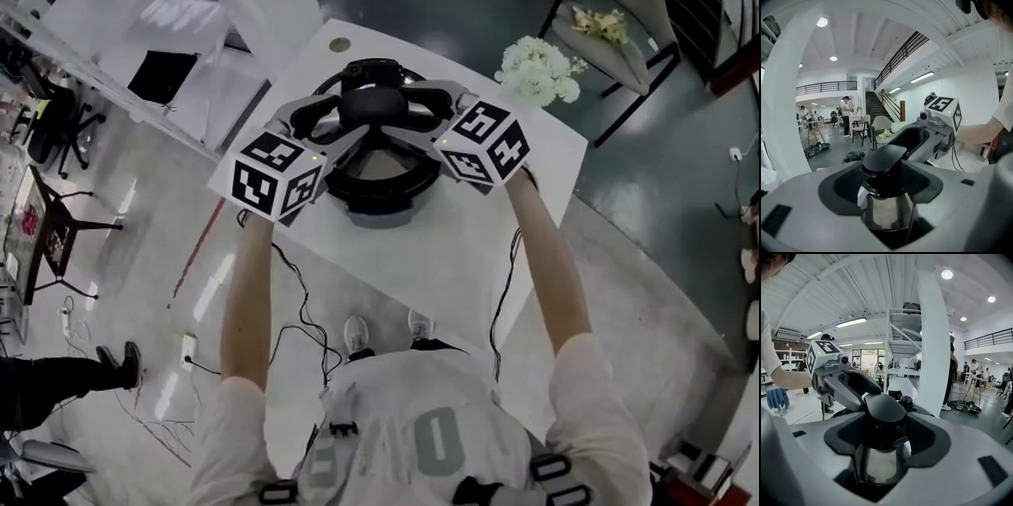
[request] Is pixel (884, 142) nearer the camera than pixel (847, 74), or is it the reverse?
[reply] Pixel (884, 142).
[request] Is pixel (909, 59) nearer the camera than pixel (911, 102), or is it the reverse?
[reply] Pixel (909, 59).
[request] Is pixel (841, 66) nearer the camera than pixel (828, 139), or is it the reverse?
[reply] Pixel (828, 139).
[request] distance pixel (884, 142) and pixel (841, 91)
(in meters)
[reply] 5.97 m.
